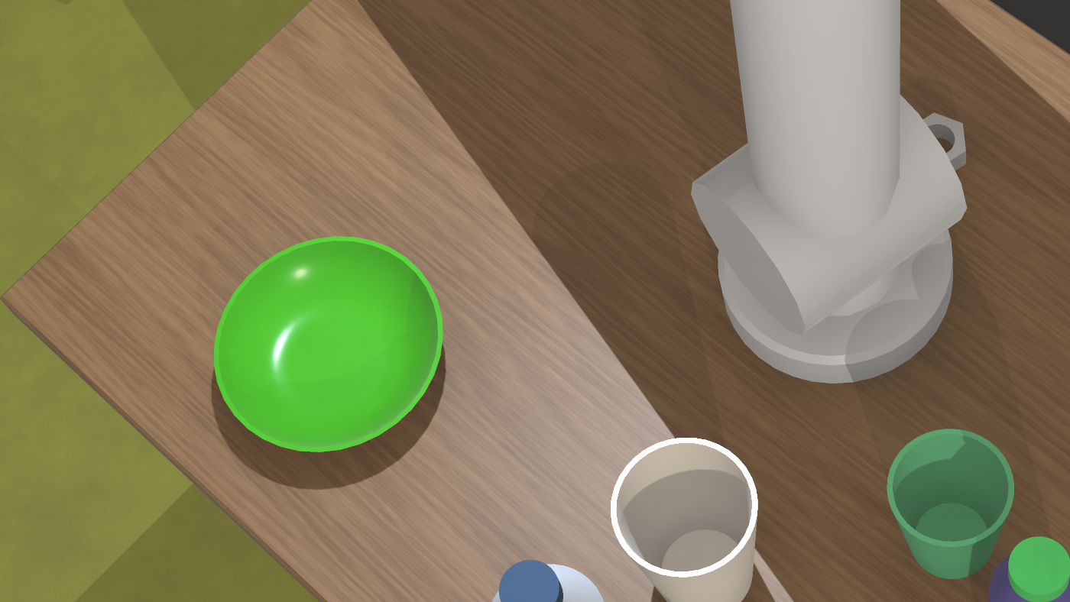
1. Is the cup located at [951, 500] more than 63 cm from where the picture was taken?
Yes.
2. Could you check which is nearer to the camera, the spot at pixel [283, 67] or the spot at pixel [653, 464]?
The spot at pixel [653, 464].
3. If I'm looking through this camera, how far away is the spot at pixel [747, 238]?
Around 128 cm.
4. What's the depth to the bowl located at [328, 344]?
Around 145 cm.
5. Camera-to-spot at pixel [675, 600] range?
Around 131 cm.
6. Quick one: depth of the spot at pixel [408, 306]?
Around 144 cm.
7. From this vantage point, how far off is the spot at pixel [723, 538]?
Around 135 cm.
